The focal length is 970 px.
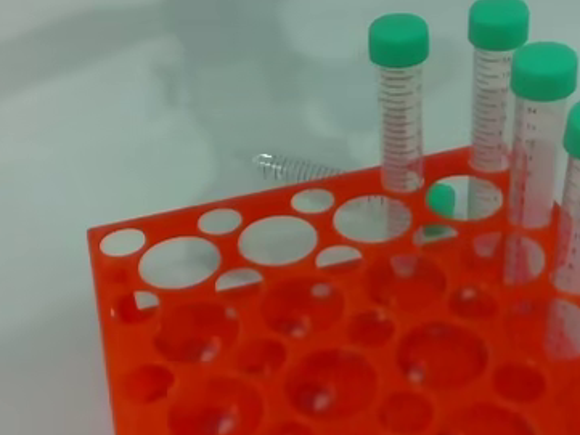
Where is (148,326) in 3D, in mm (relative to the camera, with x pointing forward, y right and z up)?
(335, -48, -38)

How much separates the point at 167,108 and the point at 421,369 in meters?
0.28

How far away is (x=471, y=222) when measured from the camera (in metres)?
0.36

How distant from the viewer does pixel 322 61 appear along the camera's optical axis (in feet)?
1.90

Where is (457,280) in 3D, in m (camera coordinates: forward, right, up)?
(0.339, 0.059, -0.022)

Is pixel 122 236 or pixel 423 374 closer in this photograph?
pixel 423 374

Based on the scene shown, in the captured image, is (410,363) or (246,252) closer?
(410,363)

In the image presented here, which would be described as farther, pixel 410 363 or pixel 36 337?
pixel 36 337

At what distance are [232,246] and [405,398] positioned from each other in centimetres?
9.4

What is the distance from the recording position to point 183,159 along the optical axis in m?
0.51

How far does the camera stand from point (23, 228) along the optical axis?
474mm

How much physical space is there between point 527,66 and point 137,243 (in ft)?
0.55

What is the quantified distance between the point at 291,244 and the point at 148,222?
0.09m

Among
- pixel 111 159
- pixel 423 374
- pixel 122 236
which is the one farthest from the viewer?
pixel 111 159

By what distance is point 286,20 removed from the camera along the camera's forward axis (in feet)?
2.04

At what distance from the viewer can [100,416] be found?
38.2 cm

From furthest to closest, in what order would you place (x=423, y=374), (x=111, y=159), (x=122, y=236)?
(x=111, y=159) > (x=122, y=236) > (x=423, y=374)

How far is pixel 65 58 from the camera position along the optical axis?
1.967 feet

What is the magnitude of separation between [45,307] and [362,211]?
0.477 feet

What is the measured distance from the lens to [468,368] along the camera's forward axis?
1.037 ft

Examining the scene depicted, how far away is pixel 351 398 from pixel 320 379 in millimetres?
13

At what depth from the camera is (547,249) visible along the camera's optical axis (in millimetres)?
345

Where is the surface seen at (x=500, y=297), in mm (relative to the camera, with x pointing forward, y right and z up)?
(331, 72, -28)
